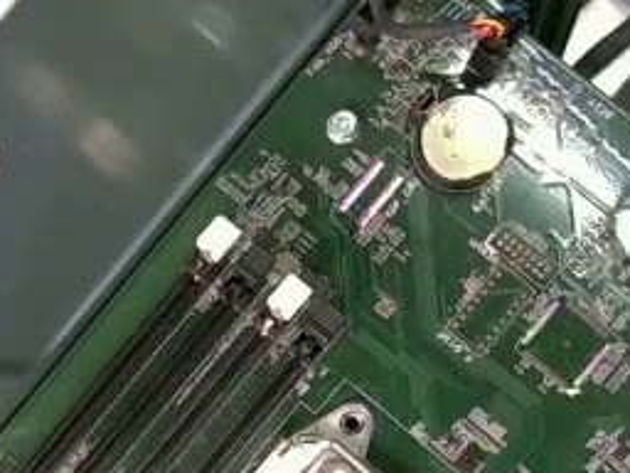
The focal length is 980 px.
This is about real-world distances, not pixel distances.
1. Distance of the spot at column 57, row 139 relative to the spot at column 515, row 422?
about 13.1 cm
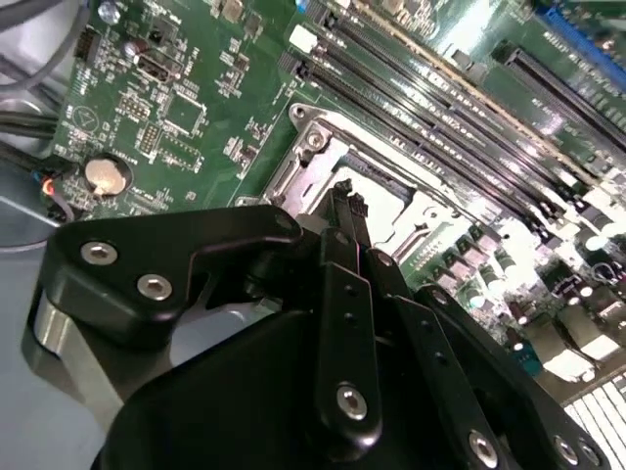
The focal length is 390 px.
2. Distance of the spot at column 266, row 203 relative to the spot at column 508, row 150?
about 11.7 cm
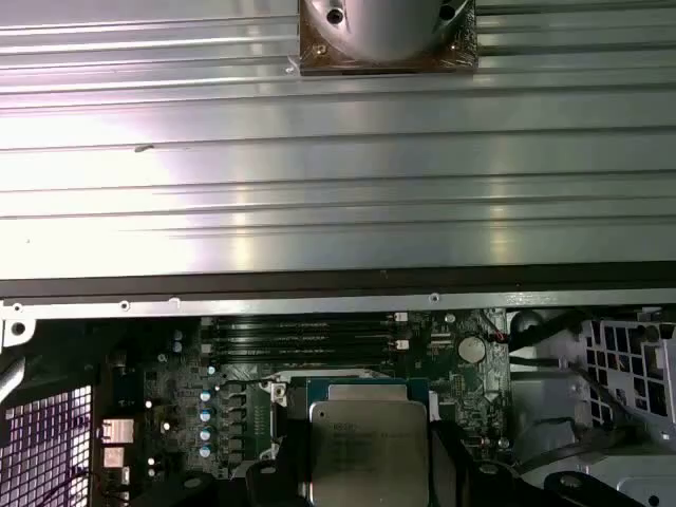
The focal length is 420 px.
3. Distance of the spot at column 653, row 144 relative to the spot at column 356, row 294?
about 34.5 cm
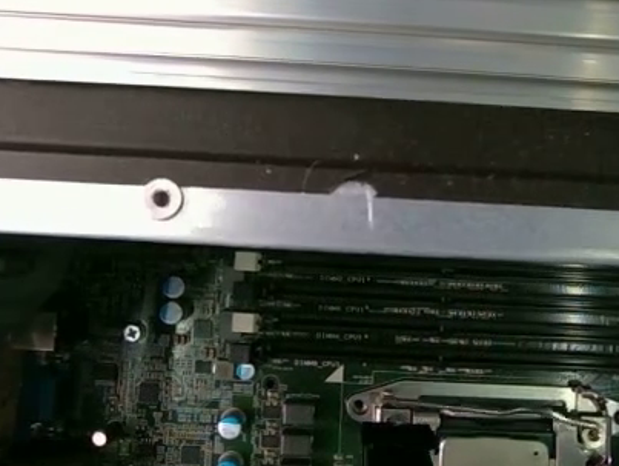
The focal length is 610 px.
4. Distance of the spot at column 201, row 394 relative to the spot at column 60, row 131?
about 16.4 cm
